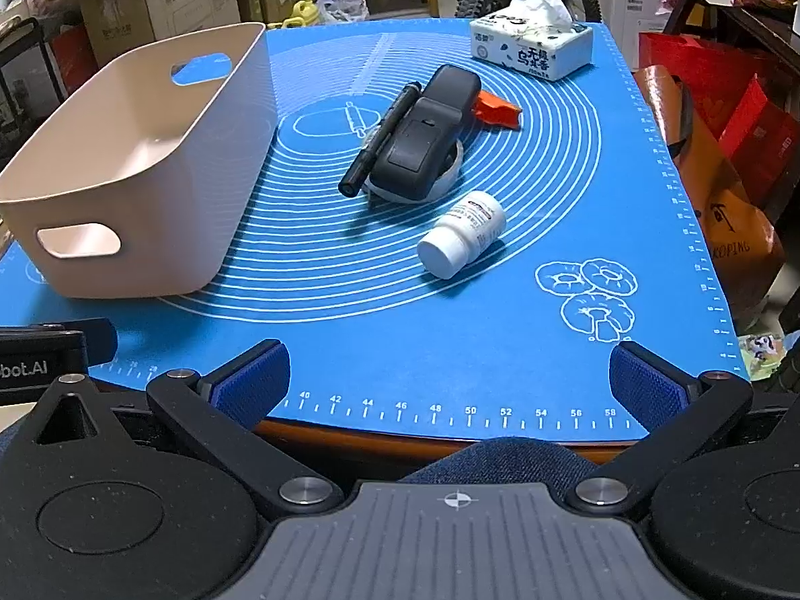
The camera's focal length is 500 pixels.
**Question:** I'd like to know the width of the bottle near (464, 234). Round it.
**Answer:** Close to 4 cm.

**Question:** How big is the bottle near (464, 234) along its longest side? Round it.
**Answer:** It measures roughly 7 cm.

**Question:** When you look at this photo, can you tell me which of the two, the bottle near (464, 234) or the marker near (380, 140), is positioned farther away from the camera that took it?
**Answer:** The marker is farther.

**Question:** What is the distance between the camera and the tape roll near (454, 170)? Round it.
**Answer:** I'd say 41 cm.

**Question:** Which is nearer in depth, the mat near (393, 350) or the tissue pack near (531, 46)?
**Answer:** The mat is in front.

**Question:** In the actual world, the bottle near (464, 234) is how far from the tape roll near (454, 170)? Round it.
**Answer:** roughly 10 cm

